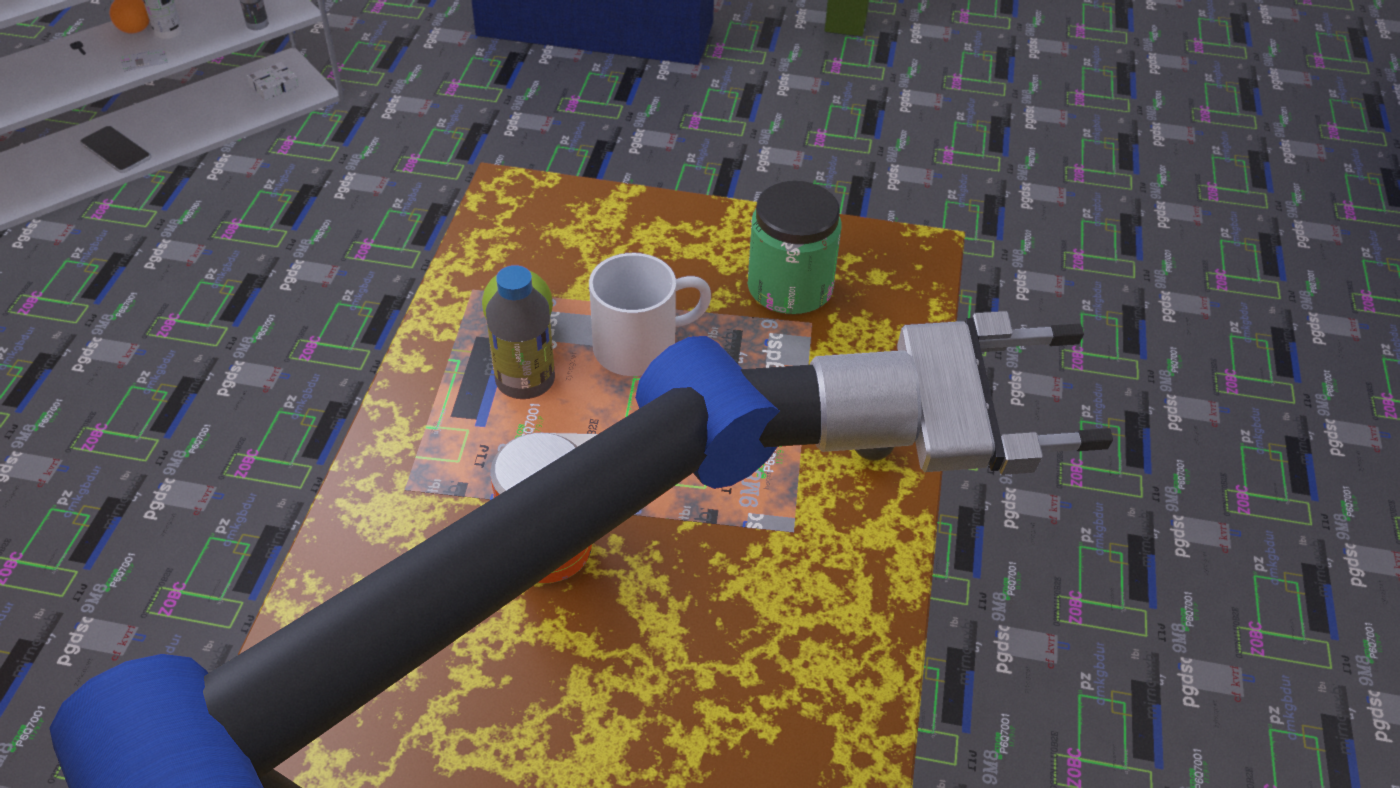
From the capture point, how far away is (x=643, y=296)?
126.5 centimetres

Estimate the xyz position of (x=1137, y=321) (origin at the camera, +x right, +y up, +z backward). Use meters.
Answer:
(0.840, 0.139, -2.554)

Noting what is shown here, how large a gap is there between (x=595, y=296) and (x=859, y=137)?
1.850 metres

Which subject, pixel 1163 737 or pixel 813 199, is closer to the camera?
pixel 813 199

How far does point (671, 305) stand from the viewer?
1.203m

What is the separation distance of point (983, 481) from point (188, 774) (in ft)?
6.137

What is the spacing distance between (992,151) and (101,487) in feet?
6.229

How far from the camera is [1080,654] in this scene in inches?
81.07

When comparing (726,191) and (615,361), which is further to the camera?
(726,191)

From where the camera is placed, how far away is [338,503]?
3.720 ft

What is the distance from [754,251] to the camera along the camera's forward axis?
1266 mm

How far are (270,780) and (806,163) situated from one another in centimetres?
237.1

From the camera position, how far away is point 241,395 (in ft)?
7.803

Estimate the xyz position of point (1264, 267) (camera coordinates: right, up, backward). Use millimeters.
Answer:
(1130, 253, -2666)

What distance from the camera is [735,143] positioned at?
9.507ft

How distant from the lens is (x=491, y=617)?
1061mm

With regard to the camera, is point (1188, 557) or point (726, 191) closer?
point (1188, 557)
